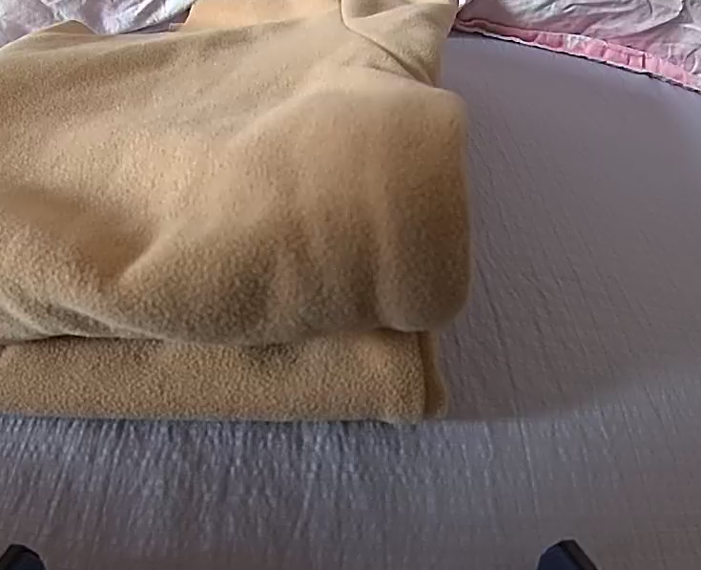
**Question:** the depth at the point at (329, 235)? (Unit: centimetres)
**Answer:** about 9.4 cm

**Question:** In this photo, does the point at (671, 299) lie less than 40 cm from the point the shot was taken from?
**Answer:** yes

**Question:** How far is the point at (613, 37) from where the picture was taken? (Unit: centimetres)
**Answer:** about 36.8 cm

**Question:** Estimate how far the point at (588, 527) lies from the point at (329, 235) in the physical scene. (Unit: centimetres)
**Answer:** about 8.7 cm

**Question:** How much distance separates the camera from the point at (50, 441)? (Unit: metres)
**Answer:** about 0.122 m

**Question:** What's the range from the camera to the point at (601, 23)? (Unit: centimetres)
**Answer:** about 35.9 cm

